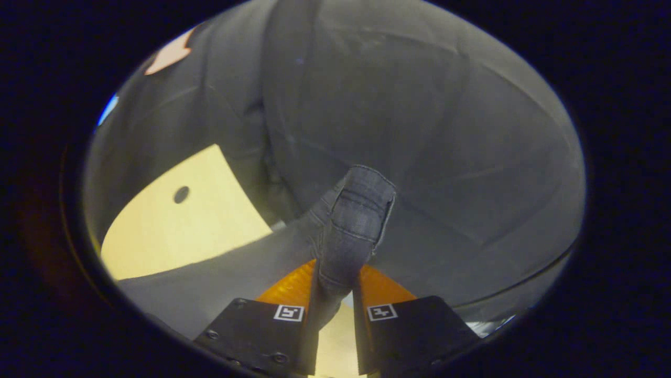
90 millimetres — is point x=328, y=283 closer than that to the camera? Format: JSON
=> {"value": false}
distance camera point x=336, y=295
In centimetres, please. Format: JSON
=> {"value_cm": 12.1}
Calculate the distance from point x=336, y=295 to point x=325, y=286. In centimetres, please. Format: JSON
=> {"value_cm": 1.4}
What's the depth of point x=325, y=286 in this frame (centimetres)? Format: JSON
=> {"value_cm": 12.2}
